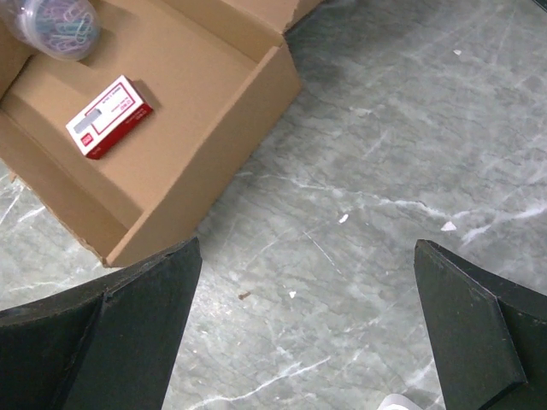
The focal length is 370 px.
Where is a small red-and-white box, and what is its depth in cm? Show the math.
Pixel: (111, 115)
Edges: (78, 145), (137, 92)
Apparent span = sqrt((137 - 78)^2 + (145 - 92)^2) = 79 px
Actual span: about 6.8 cm
Depth = focal length * actual span / apparent span = 370 * 6.8 / 79 = 31.8 cm
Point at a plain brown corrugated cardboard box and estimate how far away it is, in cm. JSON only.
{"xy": [200, 51], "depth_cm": 32.5}
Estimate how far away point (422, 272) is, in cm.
13.7
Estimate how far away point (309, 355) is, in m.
0.27
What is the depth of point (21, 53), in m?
0.35
